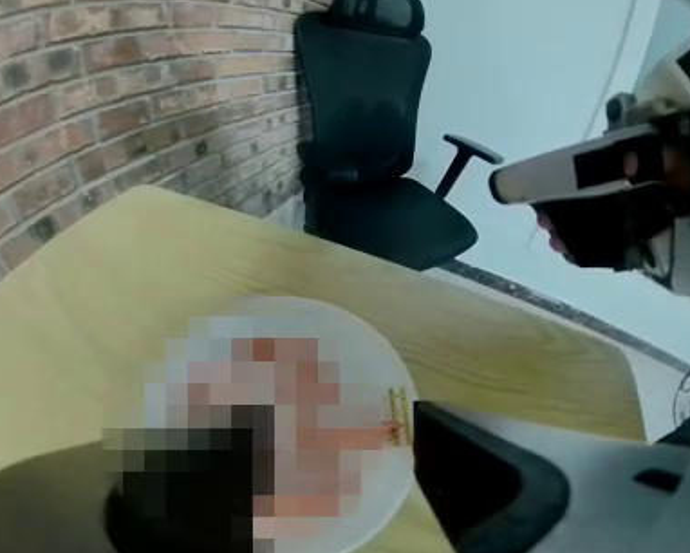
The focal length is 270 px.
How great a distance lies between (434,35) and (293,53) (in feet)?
1.889

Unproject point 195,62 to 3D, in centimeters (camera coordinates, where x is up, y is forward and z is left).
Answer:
(45.5, 43.9, 31.4)

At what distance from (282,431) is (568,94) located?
4.449ft

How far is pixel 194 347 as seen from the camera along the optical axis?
15.3 cm

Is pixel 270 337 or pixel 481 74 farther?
pixel 481 74

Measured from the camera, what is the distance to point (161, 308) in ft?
0.595

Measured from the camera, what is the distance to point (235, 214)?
274 millimetres

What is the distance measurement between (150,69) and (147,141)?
14.1 cm

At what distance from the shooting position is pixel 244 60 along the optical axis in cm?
55.4

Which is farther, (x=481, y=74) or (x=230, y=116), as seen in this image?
(x=481, y=74)

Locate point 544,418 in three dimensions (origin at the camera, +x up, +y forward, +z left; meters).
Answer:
(-0.098, 0.152, -0.137)

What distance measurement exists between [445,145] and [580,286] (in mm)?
1005

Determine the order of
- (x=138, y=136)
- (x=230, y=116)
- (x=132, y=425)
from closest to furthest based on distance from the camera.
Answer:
(x=132, y=425) → (x=138, y=136) → (x=230, y=116)

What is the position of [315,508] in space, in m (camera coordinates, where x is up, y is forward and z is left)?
(-0.111, 0.107, 0.013)

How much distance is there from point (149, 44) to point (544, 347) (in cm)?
71.8

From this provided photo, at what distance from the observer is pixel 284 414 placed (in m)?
0.140

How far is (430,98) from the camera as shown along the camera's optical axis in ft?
3.216

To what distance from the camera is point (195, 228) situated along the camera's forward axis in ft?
0.821

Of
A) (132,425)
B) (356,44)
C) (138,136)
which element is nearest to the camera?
(132,425)

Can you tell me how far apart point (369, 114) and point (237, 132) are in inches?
18.46

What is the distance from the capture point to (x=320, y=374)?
15.9cm

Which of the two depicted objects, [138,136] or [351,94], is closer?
[138,136]

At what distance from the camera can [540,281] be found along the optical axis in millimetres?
1240
